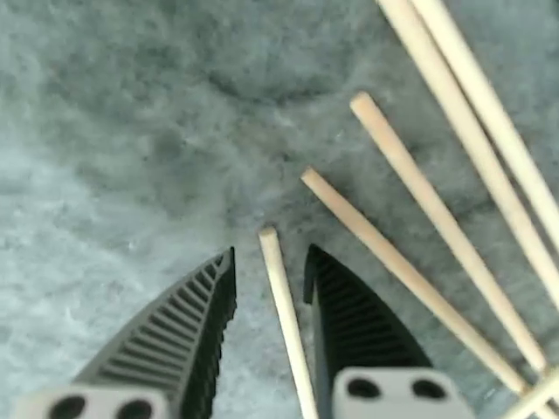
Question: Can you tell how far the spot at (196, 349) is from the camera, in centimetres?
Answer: Approximately 8.6 cm.

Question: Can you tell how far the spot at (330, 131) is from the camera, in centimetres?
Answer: Approximately 12.1 cm.

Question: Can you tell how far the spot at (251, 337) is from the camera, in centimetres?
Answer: Approximately 15.8 cm.

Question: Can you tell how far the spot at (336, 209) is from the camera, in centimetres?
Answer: Approximately 13.4 cm.

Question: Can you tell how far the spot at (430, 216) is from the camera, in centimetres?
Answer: Approximately 13.8 cm.

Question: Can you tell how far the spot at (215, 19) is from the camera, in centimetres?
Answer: Approximately 10.3 cm.

